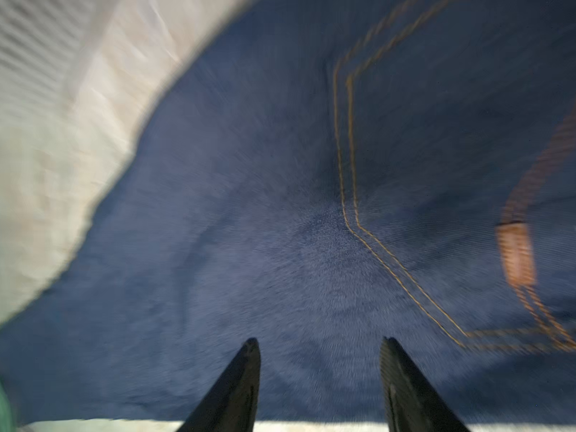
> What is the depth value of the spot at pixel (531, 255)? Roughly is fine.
Around 4 in.
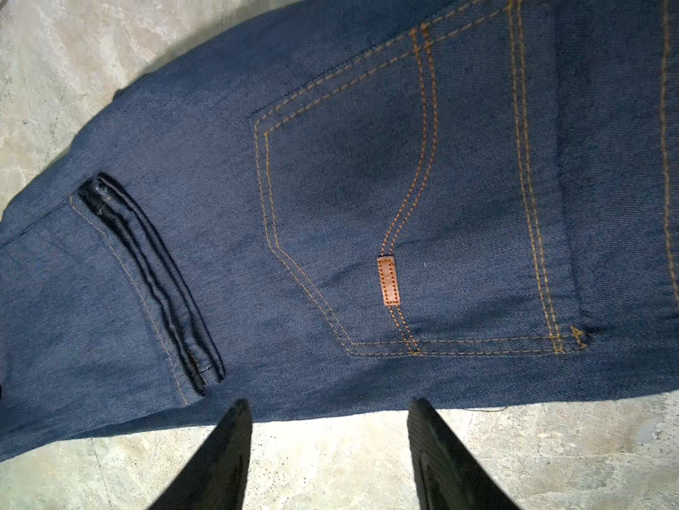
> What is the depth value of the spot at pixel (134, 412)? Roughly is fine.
Around 10 in.
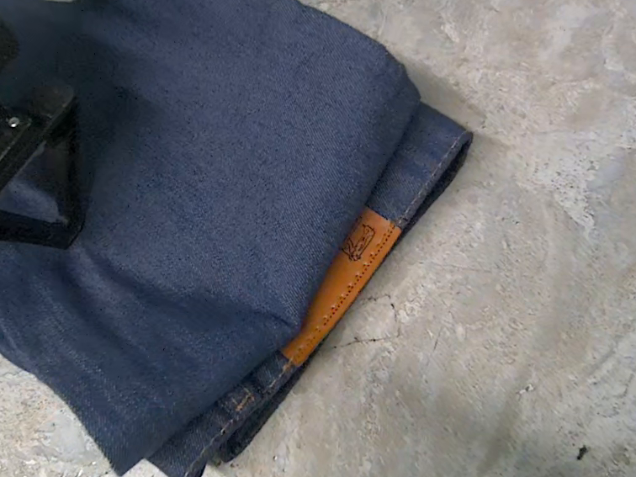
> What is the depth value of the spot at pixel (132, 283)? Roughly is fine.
Around 9 in.
